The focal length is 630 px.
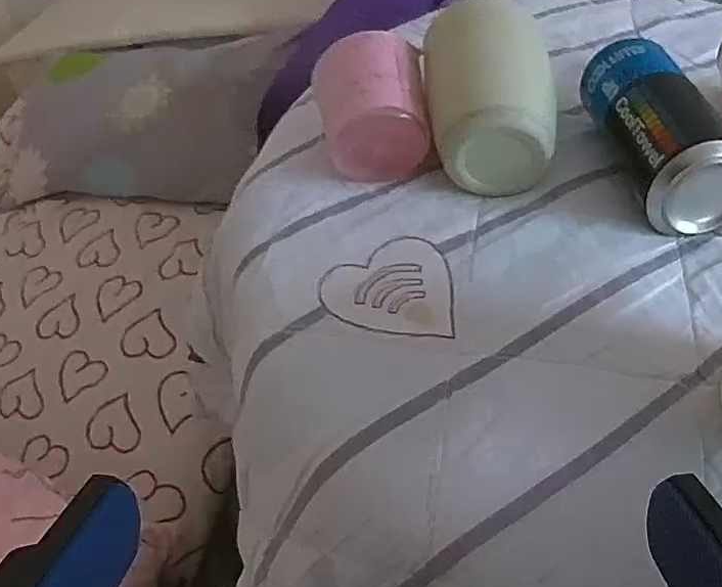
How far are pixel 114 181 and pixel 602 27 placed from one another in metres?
0.91

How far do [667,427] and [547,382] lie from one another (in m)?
0.05

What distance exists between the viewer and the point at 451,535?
0.727ft

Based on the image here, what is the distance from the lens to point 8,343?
0.91 metres

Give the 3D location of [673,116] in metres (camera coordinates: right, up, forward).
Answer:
(0.155, 0.089, 0.278)

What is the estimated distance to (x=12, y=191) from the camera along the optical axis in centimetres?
115.3

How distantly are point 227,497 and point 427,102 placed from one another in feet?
1.91

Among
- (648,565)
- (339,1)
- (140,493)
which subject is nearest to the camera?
(648,565)

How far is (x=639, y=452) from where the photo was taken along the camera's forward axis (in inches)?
8.86

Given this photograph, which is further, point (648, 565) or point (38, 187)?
point (38, 187)

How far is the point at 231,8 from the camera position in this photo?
3.953 ft

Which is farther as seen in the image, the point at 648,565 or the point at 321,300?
the point at 321,300

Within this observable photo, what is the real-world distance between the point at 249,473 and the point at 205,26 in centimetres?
109.3

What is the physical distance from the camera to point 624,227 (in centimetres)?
30.6

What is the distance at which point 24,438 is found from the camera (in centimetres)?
79.0

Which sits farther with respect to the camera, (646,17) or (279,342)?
(646,17)

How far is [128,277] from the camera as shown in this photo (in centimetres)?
96.7

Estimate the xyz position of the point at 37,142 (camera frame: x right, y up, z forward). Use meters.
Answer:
(-0.654, 0.304, 1.129)

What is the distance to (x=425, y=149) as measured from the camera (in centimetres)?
33.8

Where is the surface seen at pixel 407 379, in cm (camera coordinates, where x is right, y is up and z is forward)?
(2.0, -3.6, 26.5)

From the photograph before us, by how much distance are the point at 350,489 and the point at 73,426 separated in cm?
68.4

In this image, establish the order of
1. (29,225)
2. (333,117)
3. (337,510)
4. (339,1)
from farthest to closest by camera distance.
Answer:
(29,225), (339,1), (333,117), (337,510)

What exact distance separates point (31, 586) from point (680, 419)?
0.780 feet
